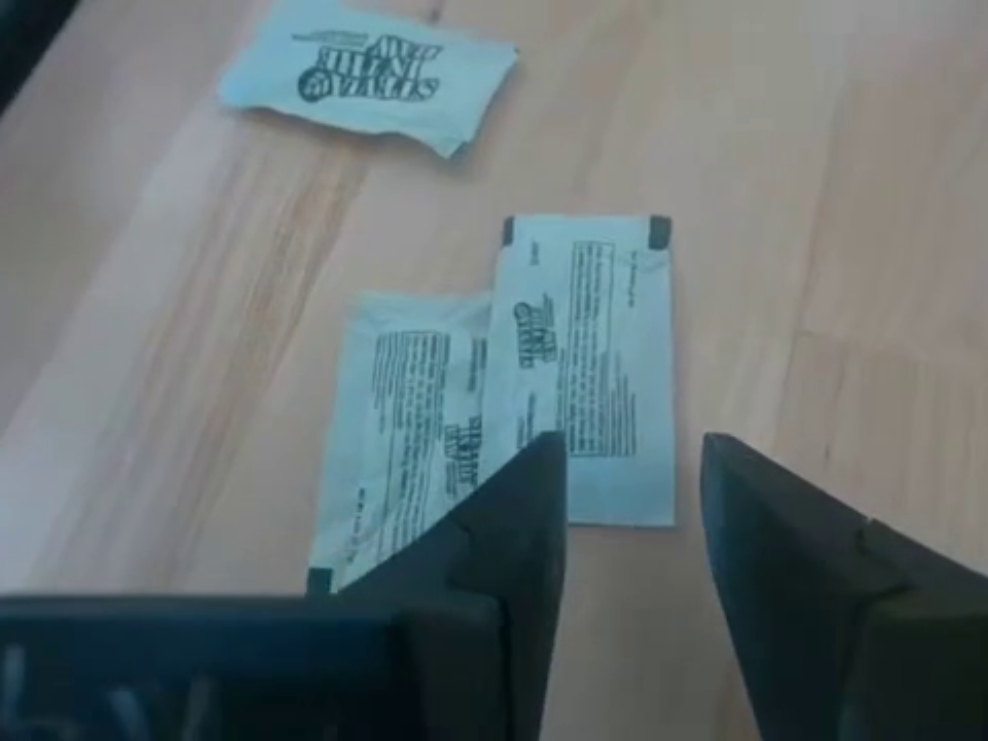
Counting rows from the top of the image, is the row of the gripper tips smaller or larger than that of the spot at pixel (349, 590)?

The row number is smaller for the gripper tips.

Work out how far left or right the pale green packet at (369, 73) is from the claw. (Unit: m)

Best guess: 0.06 meters left.

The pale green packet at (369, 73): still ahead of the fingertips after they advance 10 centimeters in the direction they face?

No.

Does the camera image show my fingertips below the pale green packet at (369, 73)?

Yes.

